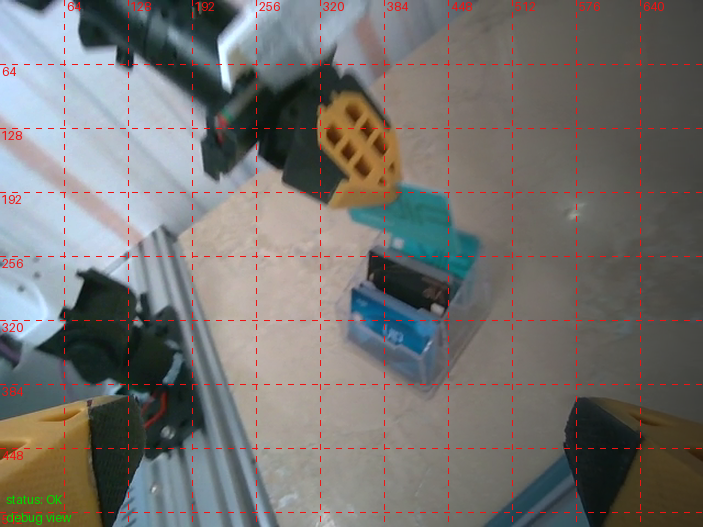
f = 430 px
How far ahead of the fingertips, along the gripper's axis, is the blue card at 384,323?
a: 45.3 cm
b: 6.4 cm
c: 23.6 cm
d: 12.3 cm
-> c
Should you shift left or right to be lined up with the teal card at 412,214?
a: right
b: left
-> a
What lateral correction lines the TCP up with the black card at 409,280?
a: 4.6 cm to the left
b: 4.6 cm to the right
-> b
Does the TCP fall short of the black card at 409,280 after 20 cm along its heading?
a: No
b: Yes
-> b
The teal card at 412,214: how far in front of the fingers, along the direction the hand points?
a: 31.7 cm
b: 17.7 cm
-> b
